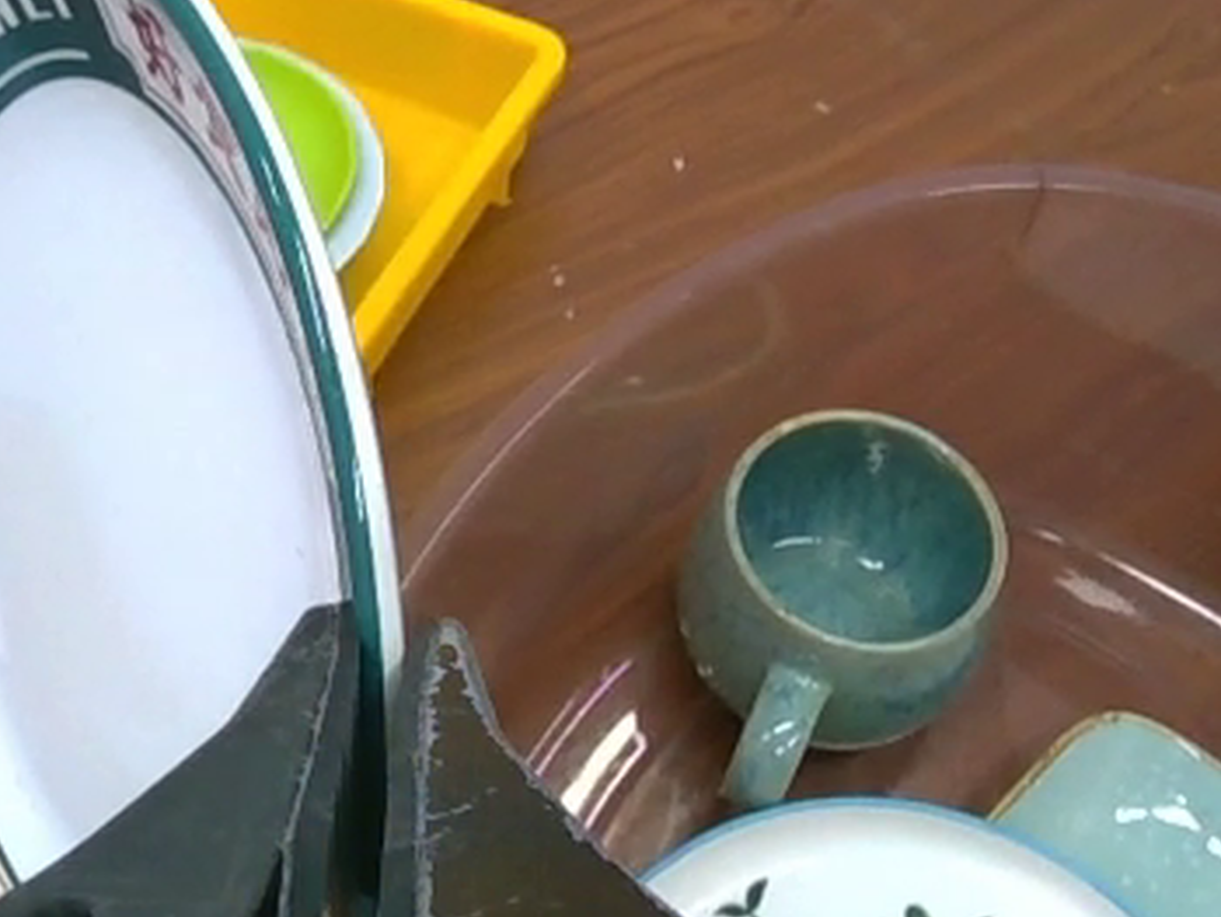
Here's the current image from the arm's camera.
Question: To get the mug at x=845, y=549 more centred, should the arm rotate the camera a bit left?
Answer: no

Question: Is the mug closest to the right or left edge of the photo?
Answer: right

